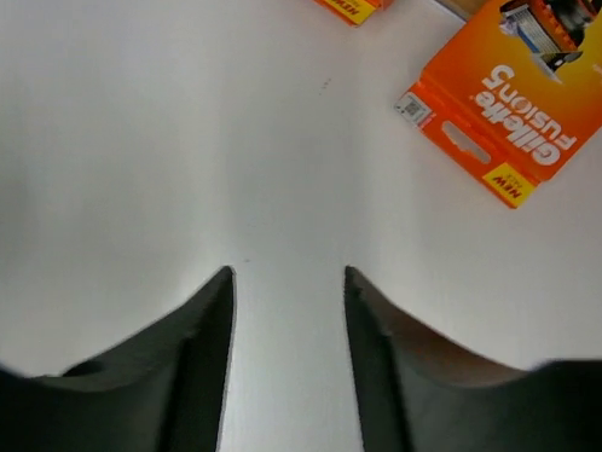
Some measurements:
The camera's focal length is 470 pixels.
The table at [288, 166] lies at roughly 0.332 m from the camera.
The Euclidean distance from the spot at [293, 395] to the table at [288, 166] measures 0.158 m.
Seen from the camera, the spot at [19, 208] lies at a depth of 0.358 m.
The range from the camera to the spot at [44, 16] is 0.363 m.
